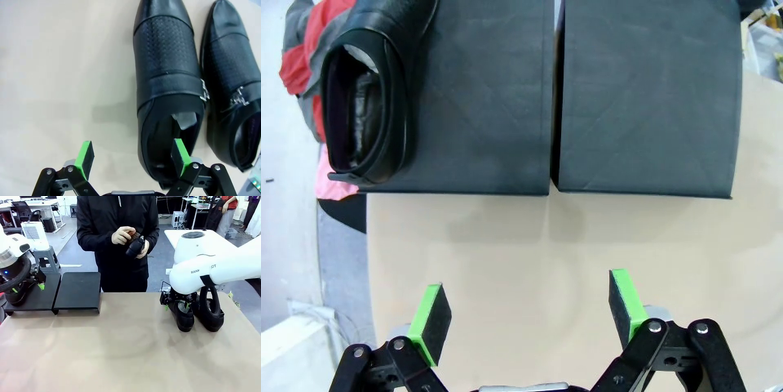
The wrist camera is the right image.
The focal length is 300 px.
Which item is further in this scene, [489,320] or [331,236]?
[331,236]

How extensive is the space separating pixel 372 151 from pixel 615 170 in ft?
0.742

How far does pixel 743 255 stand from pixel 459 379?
0.464 m

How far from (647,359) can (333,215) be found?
0.984m

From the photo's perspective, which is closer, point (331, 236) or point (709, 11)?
point (709, 11)

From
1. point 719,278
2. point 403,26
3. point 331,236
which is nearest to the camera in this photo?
point 403,26

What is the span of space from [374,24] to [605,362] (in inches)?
18.46

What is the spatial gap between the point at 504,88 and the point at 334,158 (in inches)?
6.60

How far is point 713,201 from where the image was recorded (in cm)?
35.6

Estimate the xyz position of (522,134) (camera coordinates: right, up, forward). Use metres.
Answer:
(-0.002, 0.063, 0.283)

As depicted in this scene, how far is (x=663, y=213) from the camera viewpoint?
0.358 meters

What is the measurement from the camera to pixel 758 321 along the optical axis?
0.362 m

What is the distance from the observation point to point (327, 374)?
3.903ft

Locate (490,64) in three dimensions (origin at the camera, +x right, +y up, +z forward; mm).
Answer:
(-33, 131, 265)

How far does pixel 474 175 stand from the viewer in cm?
29.4

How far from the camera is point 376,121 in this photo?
9.67 inches

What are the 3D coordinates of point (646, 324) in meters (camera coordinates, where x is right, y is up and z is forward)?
(0.042, -0.043, 0.091)

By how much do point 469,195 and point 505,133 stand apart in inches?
4.30

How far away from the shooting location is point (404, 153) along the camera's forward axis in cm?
25.9

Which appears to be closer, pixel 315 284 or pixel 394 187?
pixel 394 187

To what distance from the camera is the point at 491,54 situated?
0.263 m

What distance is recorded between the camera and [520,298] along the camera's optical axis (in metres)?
0.364

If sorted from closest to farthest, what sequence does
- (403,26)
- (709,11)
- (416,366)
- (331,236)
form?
(416,366)
(403,26)
(709,11)
(331,236)
